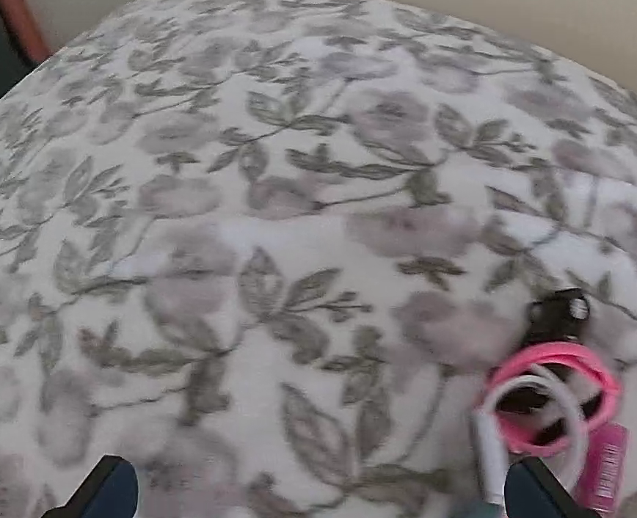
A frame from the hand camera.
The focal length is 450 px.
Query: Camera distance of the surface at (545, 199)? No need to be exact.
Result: Looks like 11 in.
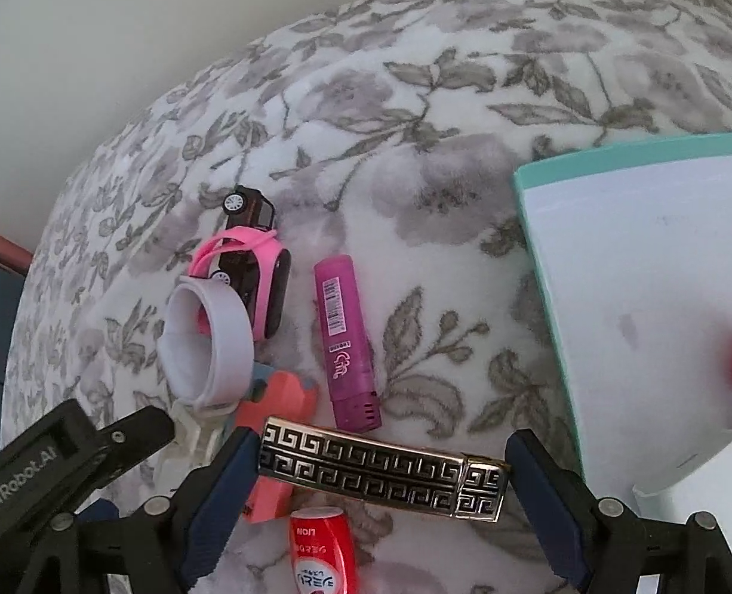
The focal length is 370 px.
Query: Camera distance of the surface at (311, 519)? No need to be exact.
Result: Looks like 5 in.
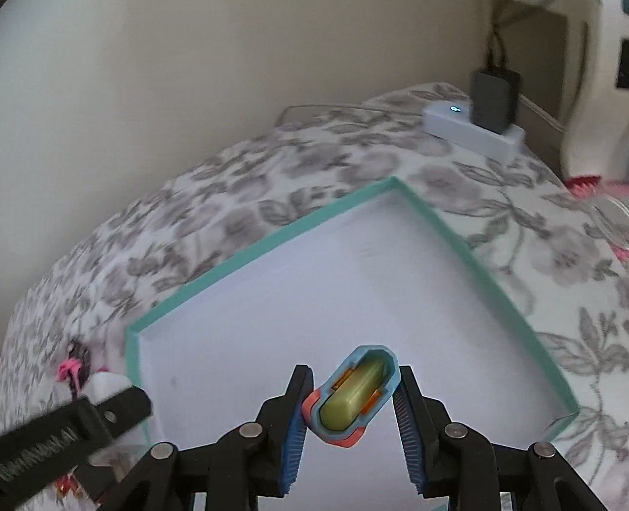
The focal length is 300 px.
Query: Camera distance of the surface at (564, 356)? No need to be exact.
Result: Looks like 6 in.
